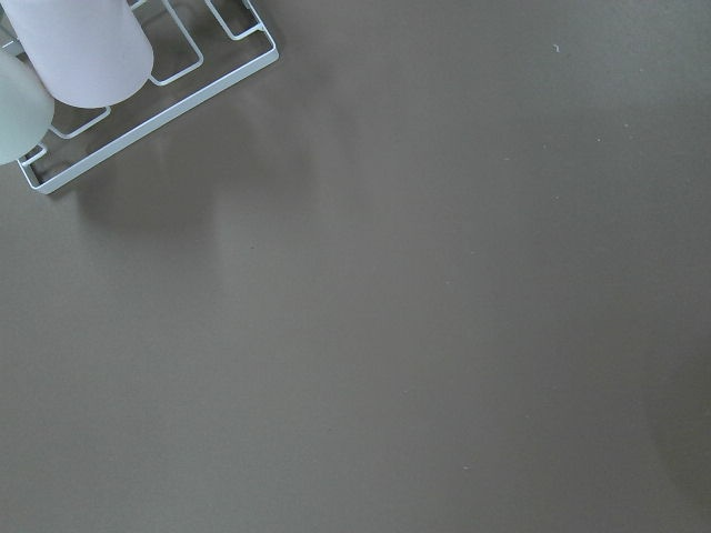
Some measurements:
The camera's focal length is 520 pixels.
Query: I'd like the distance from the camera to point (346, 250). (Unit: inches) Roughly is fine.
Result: 16
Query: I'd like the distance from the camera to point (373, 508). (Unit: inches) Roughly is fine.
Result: 15
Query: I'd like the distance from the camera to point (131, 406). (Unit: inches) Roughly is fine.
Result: 15
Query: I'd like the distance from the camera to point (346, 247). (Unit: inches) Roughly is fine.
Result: 16
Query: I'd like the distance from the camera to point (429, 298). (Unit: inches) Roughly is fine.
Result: 15
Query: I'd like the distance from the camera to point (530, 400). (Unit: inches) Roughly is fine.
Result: 15
